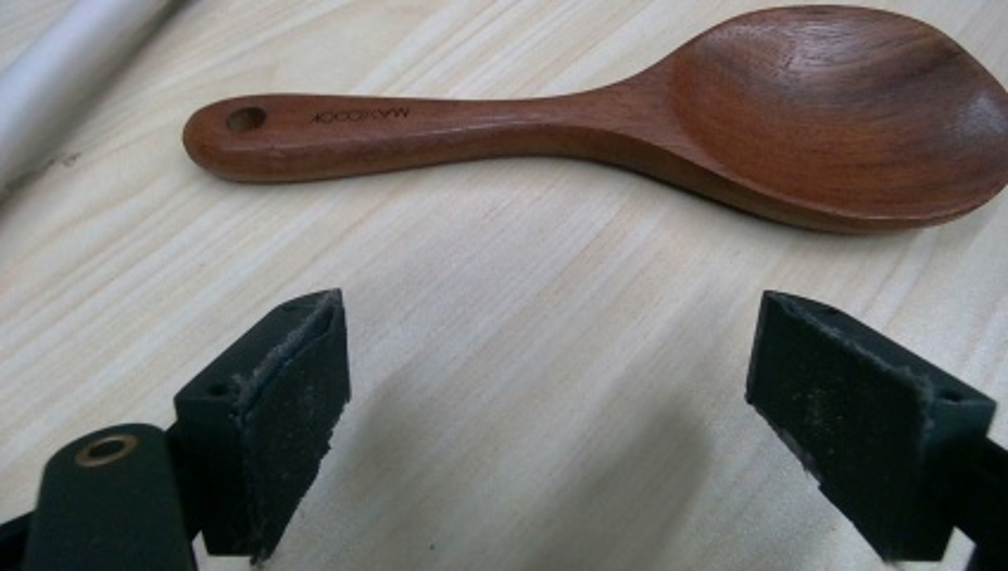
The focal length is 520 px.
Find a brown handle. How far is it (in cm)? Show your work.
Pixel: (260, 136)
Endpoints: (184, 139), (597, 136)
Size in pixels = √((597 - 184)² + (139 - 136)²) = 413 px
Real size ≈ 10.8 cm
Distance = focal length × real size / size in pixels = 520 × 10.8 / 413 = 13.6 cm
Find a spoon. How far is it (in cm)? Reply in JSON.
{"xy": [821, 115], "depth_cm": 14.7}
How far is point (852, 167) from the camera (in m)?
0.14
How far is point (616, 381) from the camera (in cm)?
11.9
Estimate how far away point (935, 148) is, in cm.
13.7
